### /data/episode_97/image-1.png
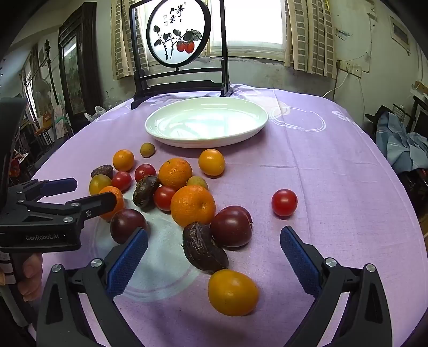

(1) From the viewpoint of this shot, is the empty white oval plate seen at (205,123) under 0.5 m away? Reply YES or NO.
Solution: YES
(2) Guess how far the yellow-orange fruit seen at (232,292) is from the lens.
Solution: 0.092 m
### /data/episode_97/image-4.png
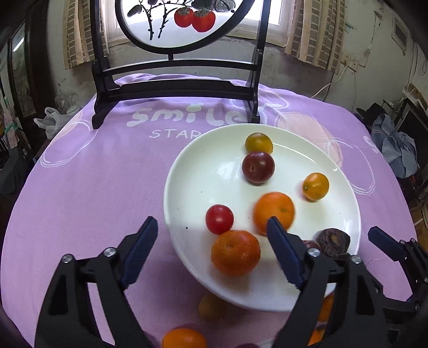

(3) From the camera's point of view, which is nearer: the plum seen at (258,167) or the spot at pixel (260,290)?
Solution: the spot at pixel (260,290)
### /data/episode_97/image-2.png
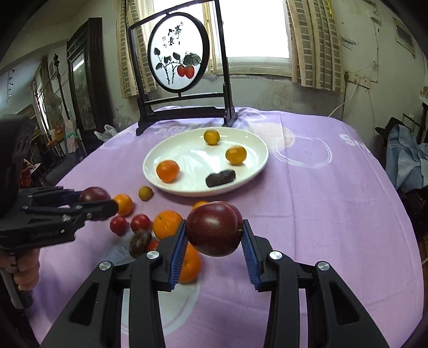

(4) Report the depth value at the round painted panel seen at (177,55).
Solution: 0.399 m
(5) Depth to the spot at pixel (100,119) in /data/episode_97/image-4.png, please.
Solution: 0.294 m
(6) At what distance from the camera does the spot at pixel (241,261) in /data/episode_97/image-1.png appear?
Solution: 0.140 m
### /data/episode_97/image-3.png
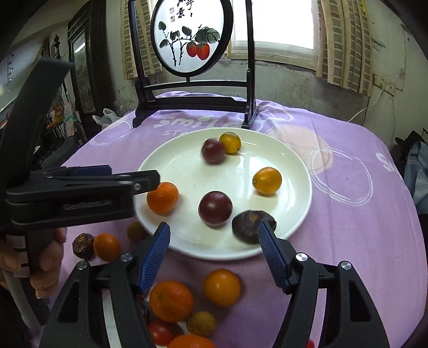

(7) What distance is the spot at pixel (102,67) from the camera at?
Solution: 0.929 m
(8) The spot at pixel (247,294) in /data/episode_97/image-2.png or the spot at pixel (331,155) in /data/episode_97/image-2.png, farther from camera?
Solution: the spot at pixel (331,155) in /data/episode_97/image-2.png
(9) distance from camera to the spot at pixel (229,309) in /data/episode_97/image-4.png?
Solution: 0.120 m
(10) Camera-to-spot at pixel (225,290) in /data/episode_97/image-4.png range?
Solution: 0.110 m
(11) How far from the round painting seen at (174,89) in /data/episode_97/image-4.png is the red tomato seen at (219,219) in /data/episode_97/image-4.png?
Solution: 0.289 m
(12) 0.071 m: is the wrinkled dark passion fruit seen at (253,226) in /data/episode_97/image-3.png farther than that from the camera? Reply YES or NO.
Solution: YES
